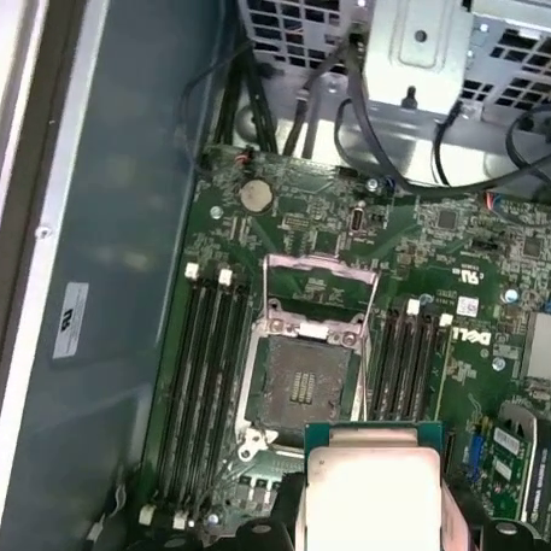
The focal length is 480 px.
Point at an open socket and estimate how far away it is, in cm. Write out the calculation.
Position in the image: (305, 381)
Edge pixels: (247, 355), (366, 366)
Apparent span = √((366 - 247)² + (366 - 355)²) = 120 px
Actual span ≈ 7.5 cm
Depth = focal length · actual span / apparent span = 480 · 7.5 / 120 = 30.0 cm
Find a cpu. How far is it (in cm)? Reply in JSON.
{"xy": [371, 491], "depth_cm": 15.0}
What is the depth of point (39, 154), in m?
0.151
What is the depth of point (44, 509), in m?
0.195
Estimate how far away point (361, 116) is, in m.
0.243
